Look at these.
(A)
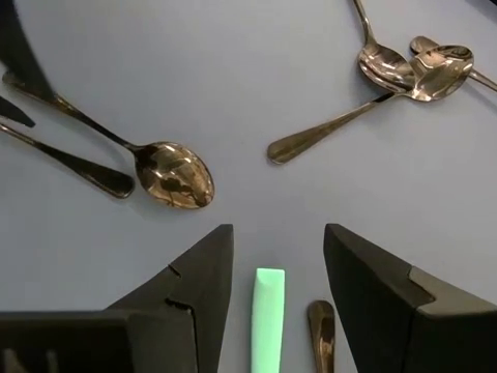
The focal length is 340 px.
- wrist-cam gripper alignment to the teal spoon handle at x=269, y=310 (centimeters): 0 left / 9 down
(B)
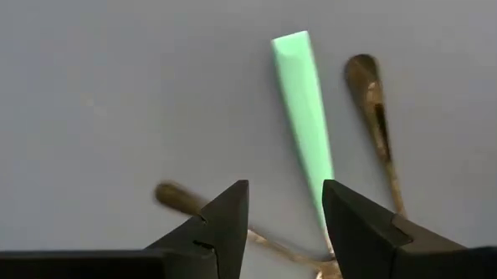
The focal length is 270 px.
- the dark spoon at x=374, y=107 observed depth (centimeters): 16
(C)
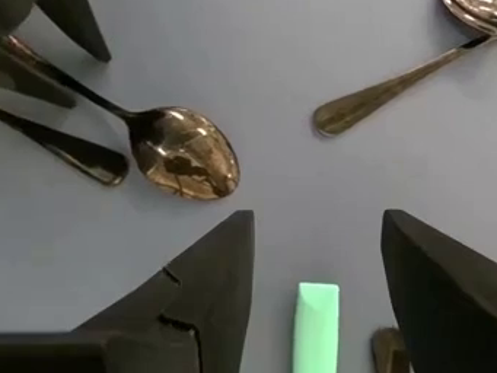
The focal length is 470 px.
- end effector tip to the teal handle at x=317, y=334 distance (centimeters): 12
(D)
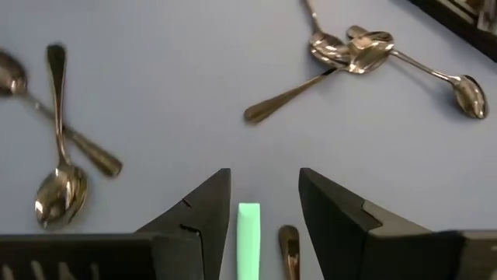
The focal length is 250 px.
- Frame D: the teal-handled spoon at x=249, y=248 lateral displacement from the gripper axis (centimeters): 1 left
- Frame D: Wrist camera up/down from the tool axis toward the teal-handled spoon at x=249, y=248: down
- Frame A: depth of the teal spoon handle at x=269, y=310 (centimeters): 21
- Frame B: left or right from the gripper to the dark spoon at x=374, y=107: right
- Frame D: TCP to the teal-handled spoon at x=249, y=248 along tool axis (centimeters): 7
